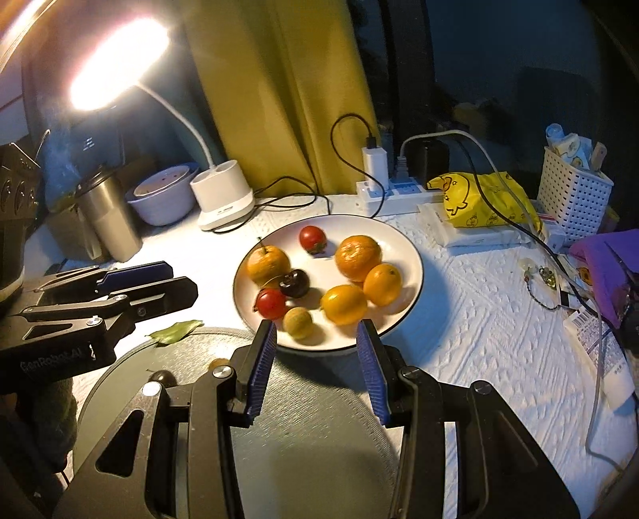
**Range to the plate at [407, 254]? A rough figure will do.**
It's roughly 23 cm from the lens.

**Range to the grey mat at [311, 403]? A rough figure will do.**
It's roughly 16 cm from the lens.

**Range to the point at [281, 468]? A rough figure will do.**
It's roughly 12 cm from the lens.

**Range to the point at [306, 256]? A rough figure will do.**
It's roughly 28 cm from the lens.

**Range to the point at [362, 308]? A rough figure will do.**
It's roughly 19 cm from the lens.

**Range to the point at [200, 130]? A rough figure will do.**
It's roughly 33 cm from the lens.

